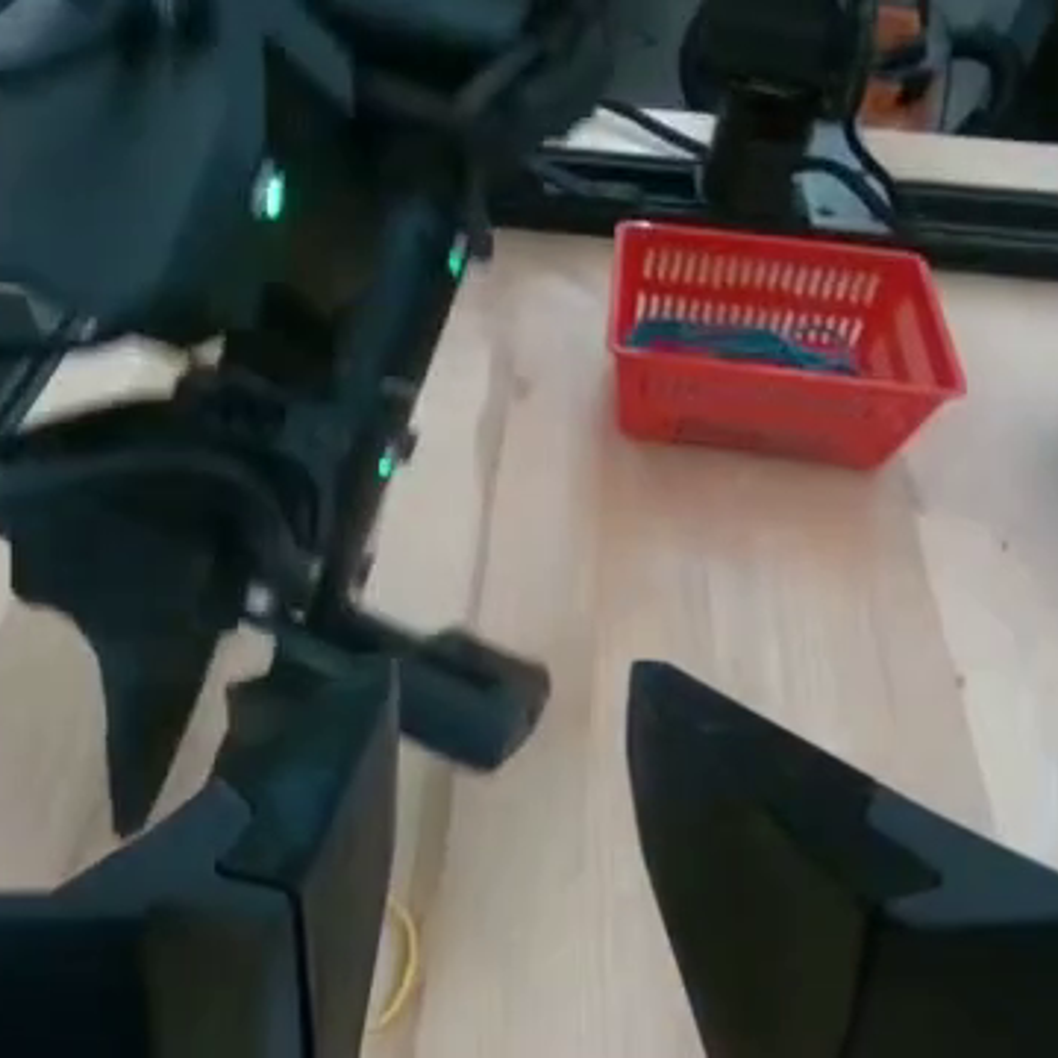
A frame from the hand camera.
<question>If the gripper is at the image centre, which way, left or right, must it move in the image to get away from the red basket located at <703, 277>?</question>
<answer>left</answer>
<question>Suppose another picture is butted against this photo's right edge. Is the red basket located at <703, 277> nearer that shared border than the opposite edge?</question>
<answer>yes</answer>
